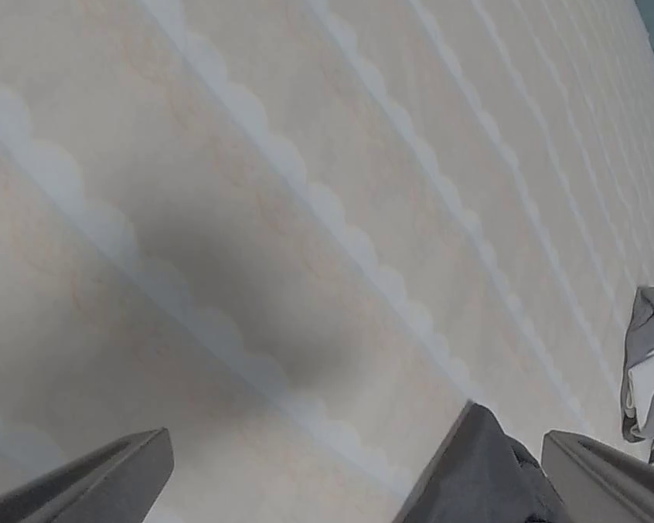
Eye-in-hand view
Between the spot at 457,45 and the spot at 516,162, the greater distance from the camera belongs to the spot at 516,162.
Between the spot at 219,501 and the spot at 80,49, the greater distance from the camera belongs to the spot at 219,501.
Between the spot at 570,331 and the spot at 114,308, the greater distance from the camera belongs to the spot at 570,331.
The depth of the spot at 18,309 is 11.7 cm.
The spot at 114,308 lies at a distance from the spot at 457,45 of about 26.6 cm.
